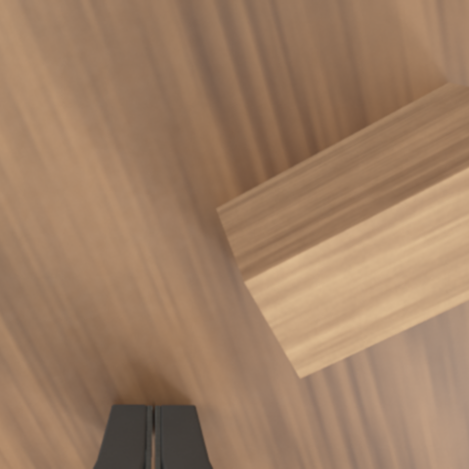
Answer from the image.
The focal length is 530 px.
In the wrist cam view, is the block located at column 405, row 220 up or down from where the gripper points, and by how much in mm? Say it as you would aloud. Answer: up by seventy-one millimetres
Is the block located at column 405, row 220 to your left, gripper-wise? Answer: nope
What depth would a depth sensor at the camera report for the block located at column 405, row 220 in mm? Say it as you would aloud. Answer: eighty-two millimetres
